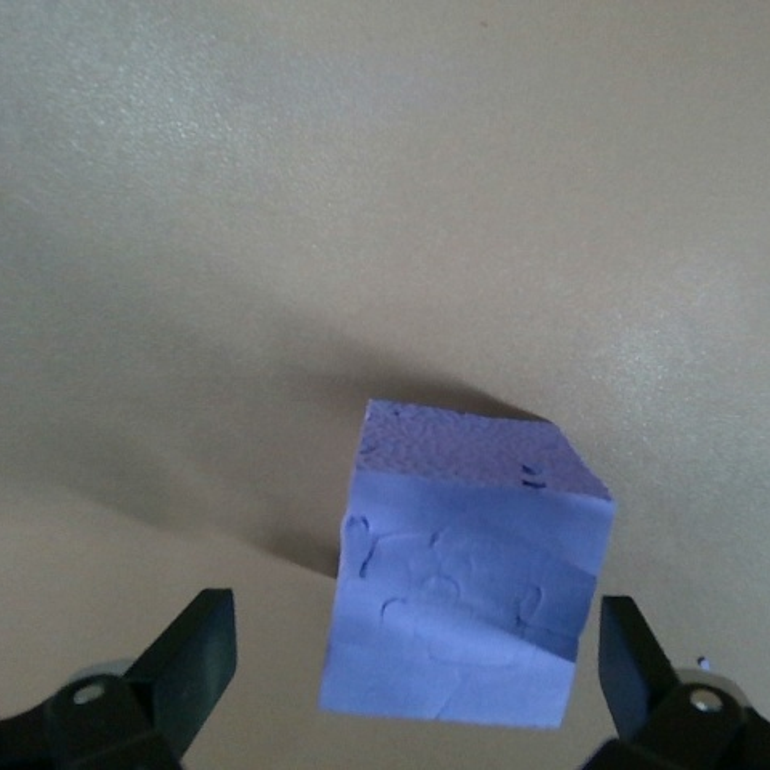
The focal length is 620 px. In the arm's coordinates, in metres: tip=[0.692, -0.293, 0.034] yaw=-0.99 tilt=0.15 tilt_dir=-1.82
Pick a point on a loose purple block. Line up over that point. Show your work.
Loose purple block: at (459, 587)
Where the gripper would land: (418, 626)
Gap right in the image ≈ 0.009 m
Gap up in the image ≈ 0.023 m
Image right, in the arm's axes = (cos(yaw), sin(yaw)) = (cos(-0.99), sin(-0.99)) = (0.549, -0.836)
Image up, in the arm's axes = (-sin(yaw), cos(yaw)) = (0.836, 0.549)
Move = gap right * image right + gap up * image up = 0.009 * (0.549, -0.836) + 0.023 * (0.836, 0.549) = (0.024, 0.005) m
New position = tip + move = (0.692, -0.293) + (0.024, 0.005) = (0.716, -0.288) m
Distance to move = sqrt(0.024^2 + 0.005^2) = 0.025 m
Lined up to begin with (within 0.02 m)? 0.025 >= 0.02, so no
